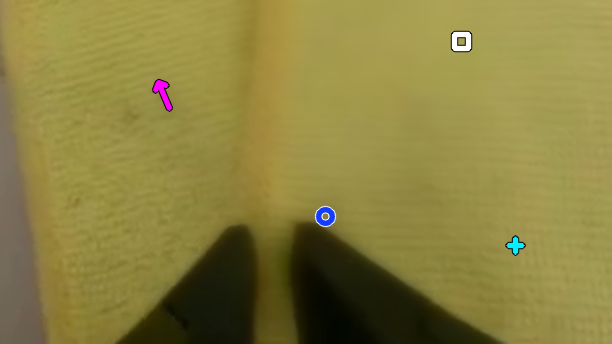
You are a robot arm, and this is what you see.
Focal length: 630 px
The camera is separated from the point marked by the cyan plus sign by 0.112 metres.
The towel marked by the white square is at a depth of 0.121 metres.
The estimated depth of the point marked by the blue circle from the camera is 0.113 metres.
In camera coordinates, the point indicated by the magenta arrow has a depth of 0.120 metres.
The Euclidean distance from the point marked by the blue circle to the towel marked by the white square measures 0.041 metres.
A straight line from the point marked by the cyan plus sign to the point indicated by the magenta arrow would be 0.070 metres long.
